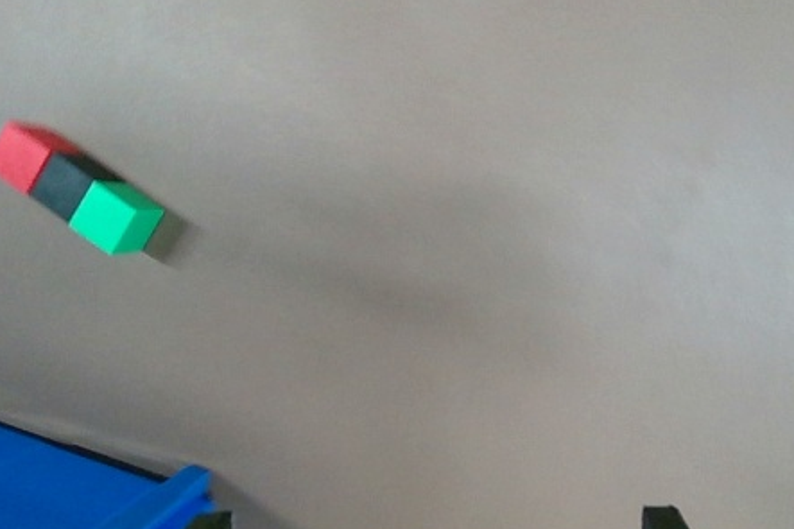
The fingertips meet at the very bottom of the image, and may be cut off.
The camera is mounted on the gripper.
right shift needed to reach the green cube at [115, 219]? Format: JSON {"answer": false}
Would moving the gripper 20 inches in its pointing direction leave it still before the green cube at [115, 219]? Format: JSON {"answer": false}
